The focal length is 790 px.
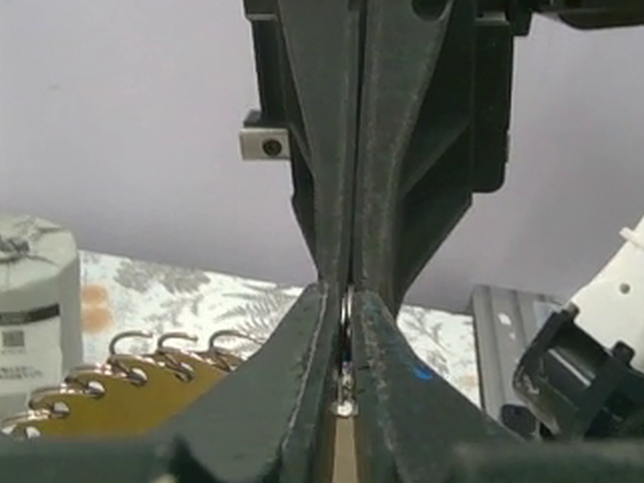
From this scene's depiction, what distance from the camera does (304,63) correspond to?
0.178 meters

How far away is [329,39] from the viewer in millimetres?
177

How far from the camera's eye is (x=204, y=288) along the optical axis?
0.770 meters

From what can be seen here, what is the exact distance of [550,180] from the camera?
76.8 cm

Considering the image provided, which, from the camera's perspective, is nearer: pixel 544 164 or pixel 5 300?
pixel 5 300

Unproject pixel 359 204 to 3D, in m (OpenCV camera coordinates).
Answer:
(0.008, -0.008, 0.166)

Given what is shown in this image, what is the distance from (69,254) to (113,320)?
138 millimetres

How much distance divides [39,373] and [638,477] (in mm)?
588

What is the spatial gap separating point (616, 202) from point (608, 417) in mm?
344

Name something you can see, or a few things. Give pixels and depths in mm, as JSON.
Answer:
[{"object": "grey cylinder", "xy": [1, 318], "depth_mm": 542}]

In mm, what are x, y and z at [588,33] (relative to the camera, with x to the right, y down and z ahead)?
(242, -188, 698)

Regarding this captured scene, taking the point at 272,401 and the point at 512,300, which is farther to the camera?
the point at 512,300

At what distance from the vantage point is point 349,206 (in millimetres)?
166

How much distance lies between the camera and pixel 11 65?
76.3 cm

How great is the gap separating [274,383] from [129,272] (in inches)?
27.83

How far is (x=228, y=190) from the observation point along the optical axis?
2.602ft

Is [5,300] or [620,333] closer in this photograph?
[620,333]

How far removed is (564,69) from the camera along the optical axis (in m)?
0.715
